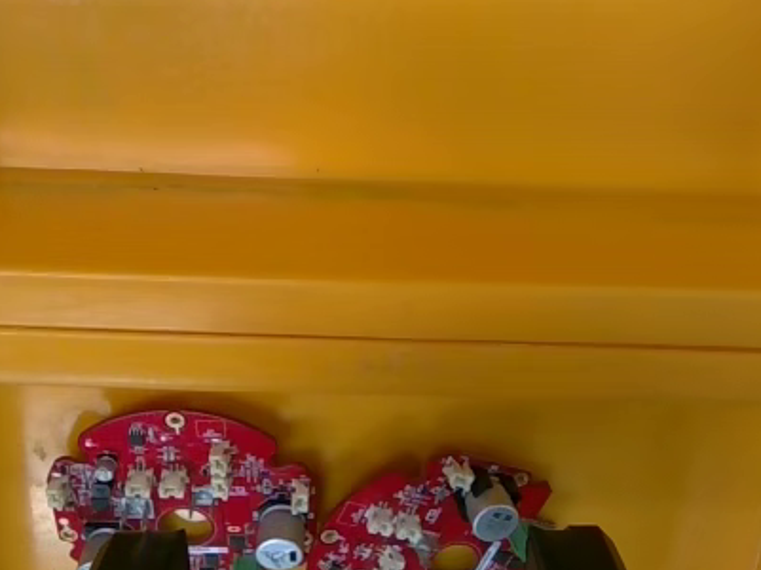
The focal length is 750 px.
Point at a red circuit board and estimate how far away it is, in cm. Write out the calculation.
Pixel: (148, 470)
Edges: (56, 463), (312, 532)
Apparent size = √((312 − 56)² + (532 − 463)²) = 265 px
True size ≈ 9.1 cm
Distance = focal length × true size ÷ apparent size = 750 × 9.1 ÷ 265 = 25.8 cm
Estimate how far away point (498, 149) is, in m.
0.232
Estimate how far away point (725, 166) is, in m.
0.236
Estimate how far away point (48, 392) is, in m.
0.253
